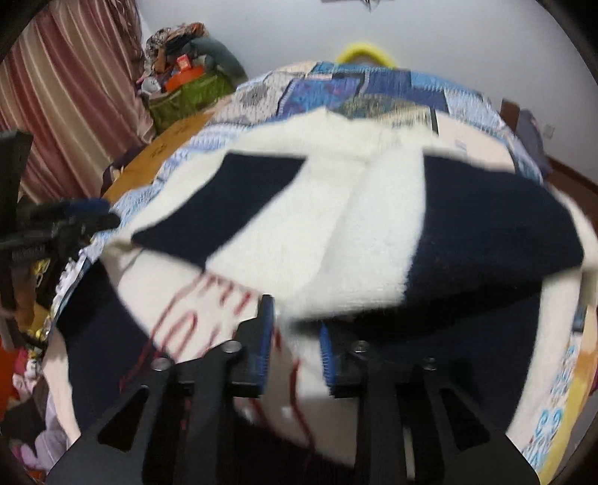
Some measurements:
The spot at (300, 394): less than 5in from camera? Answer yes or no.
yes
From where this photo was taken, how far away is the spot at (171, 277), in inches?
6.0in
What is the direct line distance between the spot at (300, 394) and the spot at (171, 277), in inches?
4.7in
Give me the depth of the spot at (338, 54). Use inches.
38.7in
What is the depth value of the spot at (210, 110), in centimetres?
83.7cm
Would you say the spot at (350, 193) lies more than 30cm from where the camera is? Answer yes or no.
no
